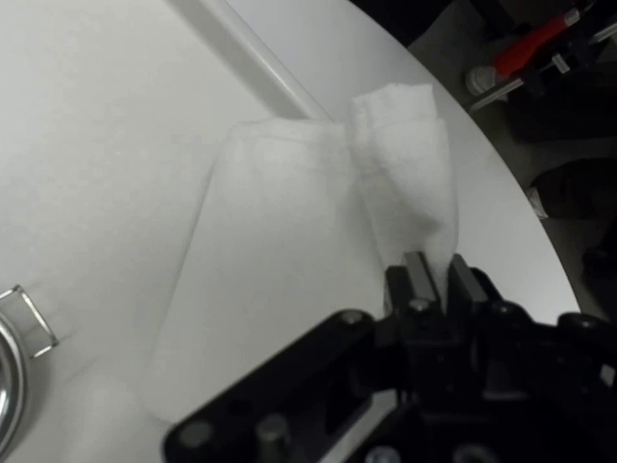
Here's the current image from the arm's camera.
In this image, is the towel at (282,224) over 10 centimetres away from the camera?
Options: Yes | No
Yes
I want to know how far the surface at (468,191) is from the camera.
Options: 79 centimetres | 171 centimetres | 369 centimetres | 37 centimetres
37 centimetres
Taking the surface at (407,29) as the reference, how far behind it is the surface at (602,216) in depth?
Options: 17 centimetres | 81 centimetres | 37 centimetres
81 centimetres
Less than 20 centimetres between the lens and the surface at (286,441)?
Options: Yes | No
Yes
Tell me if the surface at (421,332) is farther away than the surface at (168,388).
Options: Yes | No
No
